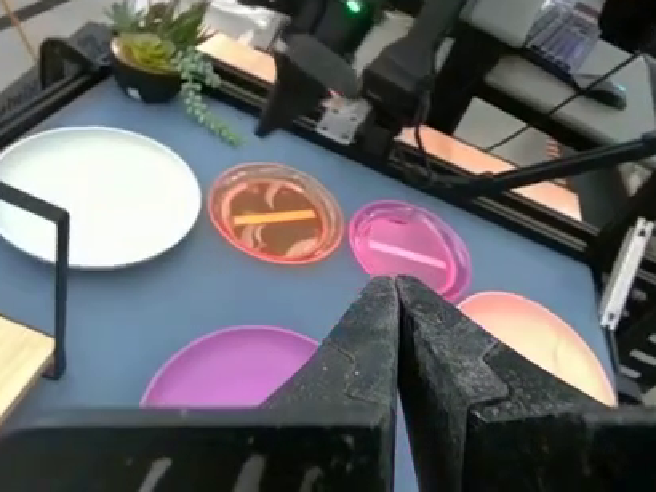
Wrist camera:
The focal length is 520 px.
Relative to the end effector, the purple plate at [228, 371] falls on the left.
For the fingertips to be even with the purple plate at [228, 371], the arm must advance 26.9 centimetres.
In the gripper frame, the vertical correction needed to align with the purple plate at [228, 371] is 22.4 centimetres down.
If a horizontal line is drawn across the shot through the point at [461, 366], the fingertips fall above it.
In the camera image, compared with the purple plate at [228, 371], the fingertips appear higher.
